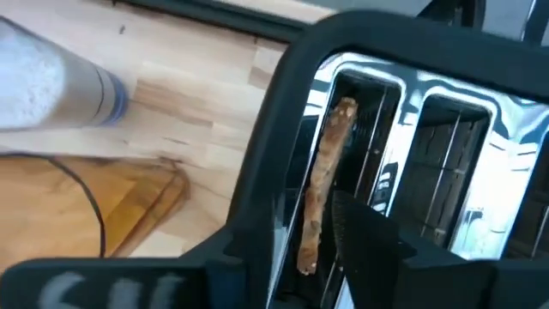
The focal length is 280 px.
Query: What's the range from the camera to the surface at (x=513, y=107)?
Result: 12.6 centimetres.
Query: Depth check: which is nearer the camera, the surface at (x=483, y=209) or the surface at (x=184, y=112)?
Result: The surface at (x=483, y=209).
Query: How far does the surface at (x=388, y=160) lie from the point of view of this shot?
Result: 12.7 centimetres.
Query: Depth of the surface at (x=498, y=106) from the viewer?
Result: 12.6 centimetres.
